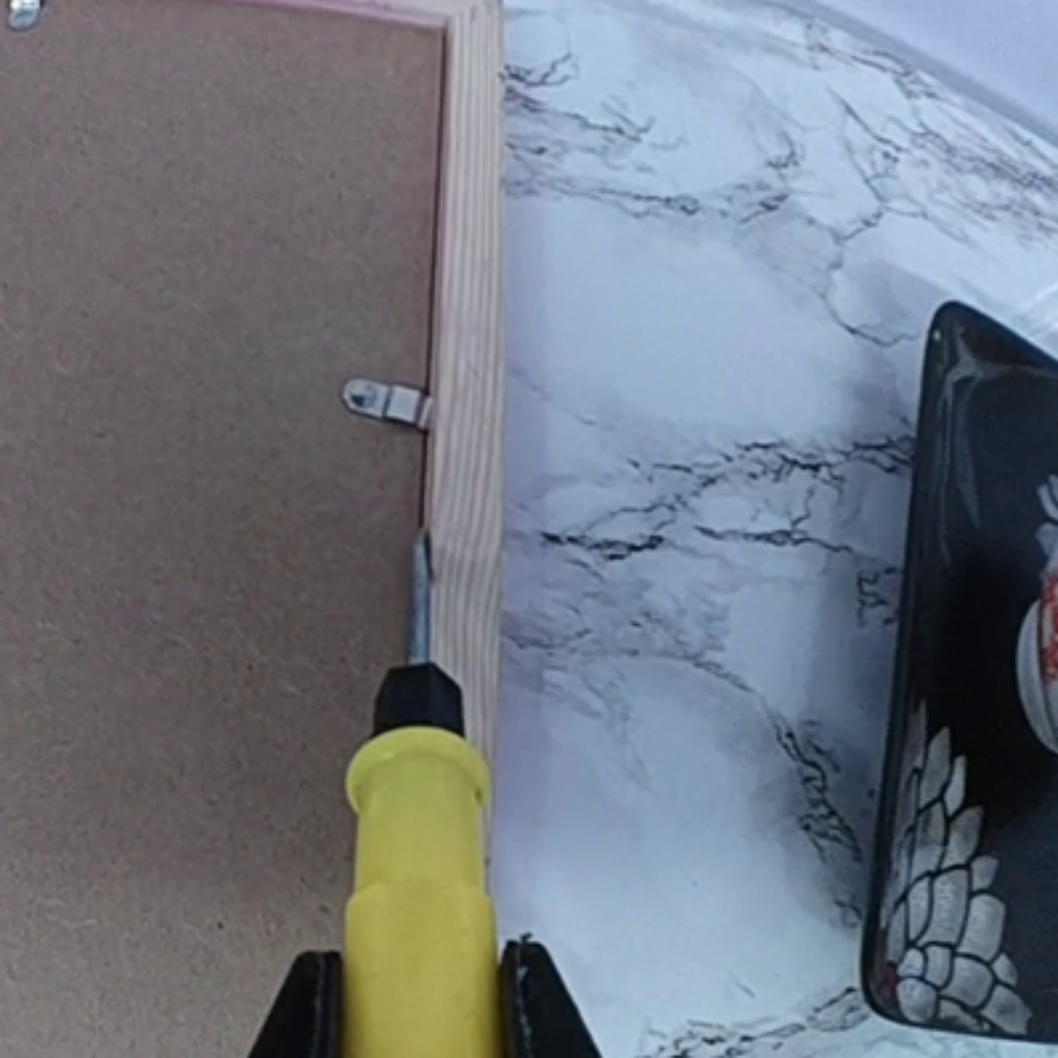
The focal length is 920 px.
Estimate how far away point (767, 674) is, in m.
0.206
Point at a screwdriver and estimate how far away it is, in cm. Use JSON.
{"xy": [420, 979], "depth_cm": 7.9}
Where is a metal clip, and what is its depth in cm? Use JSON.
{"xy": [404, 404], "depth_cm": 19.2}
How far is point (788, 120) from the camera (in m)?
0.262
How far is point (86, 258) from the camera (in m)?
0.188
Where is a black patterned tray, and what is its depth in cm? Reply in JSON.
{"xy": [1022, 921], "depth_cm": 19.1}
